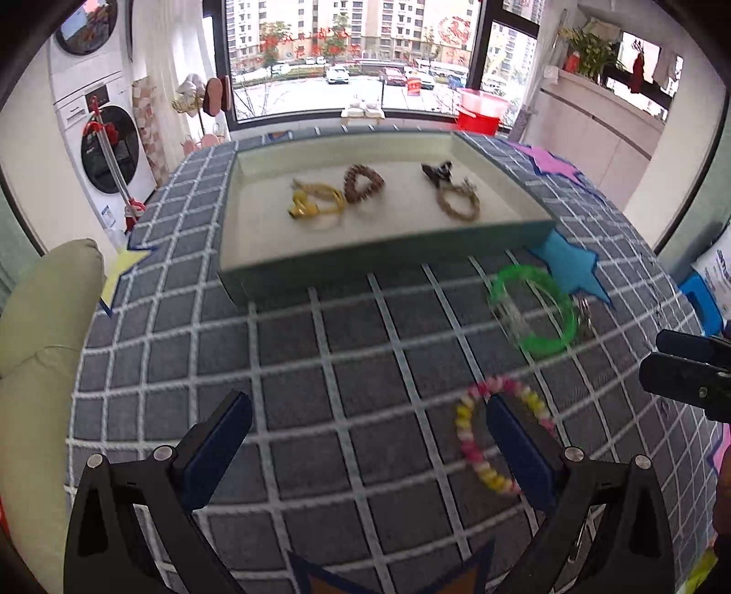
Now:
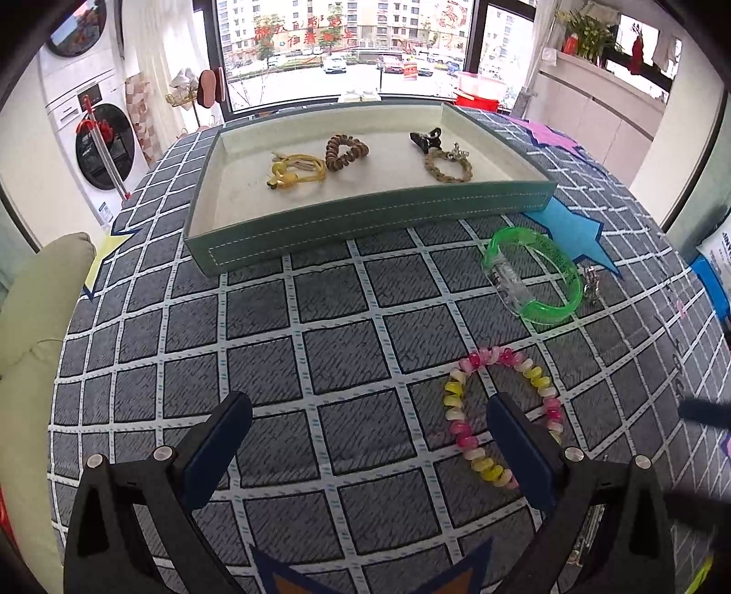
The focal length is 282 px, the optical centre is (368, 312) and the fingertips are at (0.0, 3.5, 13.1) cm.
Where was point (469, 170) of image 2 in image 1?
[477, 205]
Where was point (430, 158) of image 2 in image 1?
[441, 192]
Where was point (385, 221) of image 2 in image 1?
[402, 257]
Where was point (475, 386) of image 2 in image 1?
[481, 410]
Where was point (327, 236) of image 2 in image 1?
[349, 270]
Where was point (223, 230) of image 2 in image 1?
[256, 263]
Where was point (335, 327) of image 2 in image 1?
[361, 357]
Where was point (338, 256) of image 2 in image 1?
[360, 289]
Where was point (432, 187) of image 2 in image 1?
[445, 225]
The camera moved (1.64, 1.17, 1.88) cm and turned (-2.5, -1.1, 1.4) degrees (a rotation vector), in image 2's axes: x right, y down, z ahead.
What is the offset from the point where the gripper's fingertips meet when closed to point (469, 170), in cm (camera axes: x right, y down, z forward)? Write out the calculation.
In image 1: (477, 205)
Lens distortion: too large to triangulate
Depth ~ 22.7 cm
Right of the camera ~ 9.5 cm
Down from the camera ~ -13.2 cm
Offset = (right, down, depth) - fingertips = (9.5, -13.2, 22.7) - (0.0, 3.5, 13.1) = (9.5, -16.7, 9.6) cm
If I closed now, would that point be between the fingertips? no
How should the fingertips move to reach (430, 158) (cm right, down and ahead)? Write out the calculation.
In image 1: (441, 192)
Lens distortion: too large to triangulate
Depth ~ 23.3 cm
Right of the camera ~ 5.9 cm
Down from the camera ~ -14.5 cm
Offset = (right, down, depth) - fingertips = (5.9, -14.5, 23.3) - (0.0, 3.5, 13.1) = (5.9, -18.0, 10.2) cm
If I closed now, would that point be between the fingertips? no
